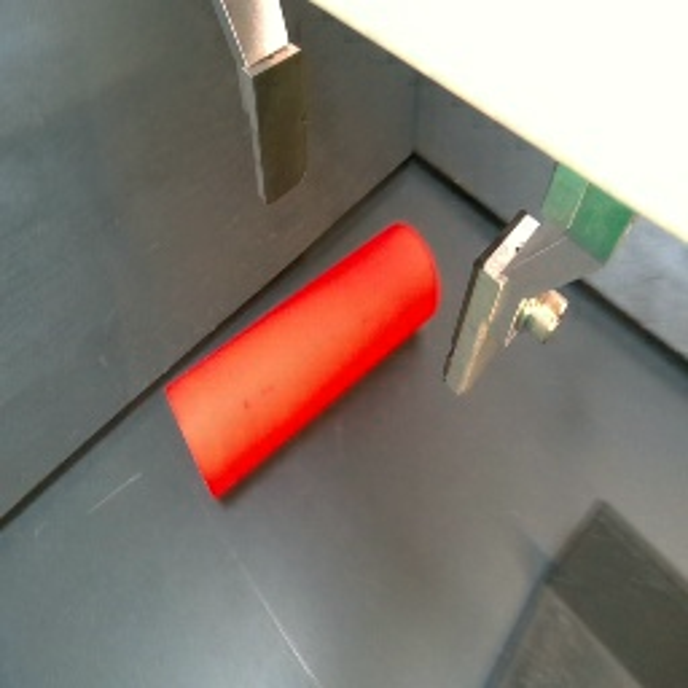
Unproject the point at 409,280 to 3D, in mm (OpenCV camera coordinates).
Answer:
(42, -28, 237)

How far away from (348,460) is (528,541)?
10.0cm

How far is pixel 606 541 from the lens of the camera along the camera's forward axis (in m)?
0.19

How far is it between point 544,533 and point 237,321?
20.3 centimetres

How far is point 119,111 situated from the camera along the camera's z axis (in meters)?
0.23

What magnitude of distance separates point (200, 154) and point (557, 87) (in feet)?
0.75

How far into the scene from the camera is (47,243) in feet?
0.71

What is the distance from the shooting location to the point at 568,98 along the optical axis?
0.209 feet

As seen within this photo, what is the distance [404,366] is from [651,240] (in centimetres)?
16.9

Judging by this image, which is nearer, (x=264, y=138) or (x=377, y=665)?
(x=264, y=138)

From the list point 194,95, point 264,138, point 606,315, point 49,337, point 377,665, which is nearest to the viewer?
point 264,138

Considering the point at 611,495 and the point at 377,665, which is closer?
the point at 377,665

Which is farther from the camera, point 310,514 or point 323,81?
point 323,81

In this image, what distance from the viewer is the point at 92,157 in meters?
0.22

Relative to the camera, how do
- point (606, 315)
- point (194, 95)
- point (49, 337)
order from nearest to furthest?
point (49, 337), point (194, 95), point (606, 315)

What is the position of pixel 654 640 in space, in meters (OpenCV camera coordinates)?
(0.138, 0.096, 0.181)

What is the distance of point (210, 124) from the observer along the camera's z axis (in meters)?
0.26

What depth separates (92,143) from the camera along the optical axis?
22.4 cm

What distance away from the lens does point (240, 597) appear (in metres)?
0.21

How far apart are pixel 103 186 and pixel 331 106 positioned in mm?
156

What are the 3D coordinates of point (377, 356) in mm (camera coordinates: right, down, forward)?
(23, 4, 236)

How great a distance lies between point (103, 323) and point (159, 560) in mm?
101

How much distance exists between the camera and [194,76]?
0.816 ft
